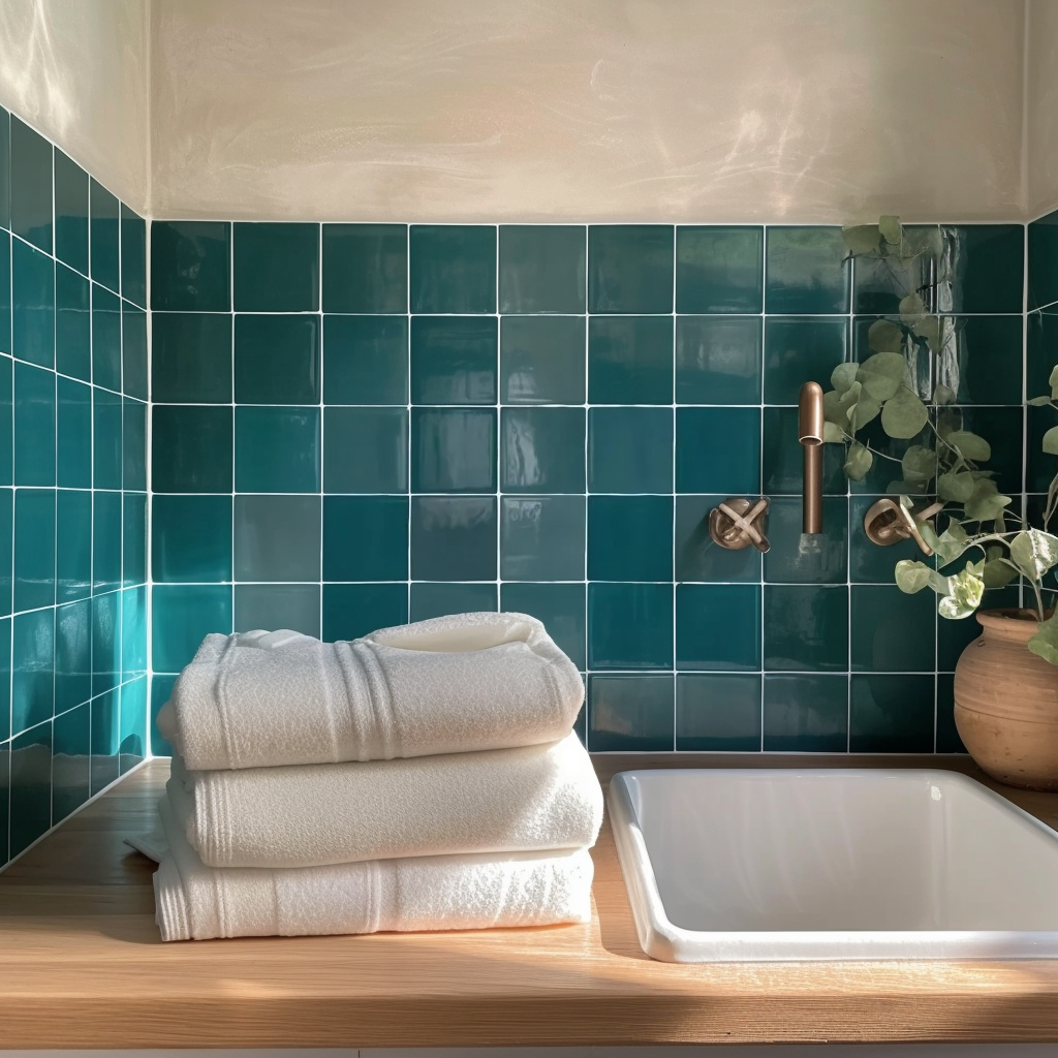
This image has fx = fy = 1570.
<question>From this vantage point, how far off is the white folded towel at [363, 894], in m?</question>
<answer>roughly 1.192m</answer>
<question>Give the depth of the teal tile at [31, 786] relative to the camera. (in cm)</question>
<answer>roughly 137.9cm</answer>
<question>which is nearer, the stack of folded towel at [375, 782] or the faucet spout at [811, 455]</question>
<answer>the stack of folded towel</answer>
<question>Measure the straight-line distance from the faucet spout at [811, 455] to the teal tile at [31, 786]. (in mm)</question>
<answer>roughly 828mm</answer>
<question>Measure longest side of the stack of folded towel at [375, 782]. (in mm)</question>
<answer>roughly 354mm</answer>
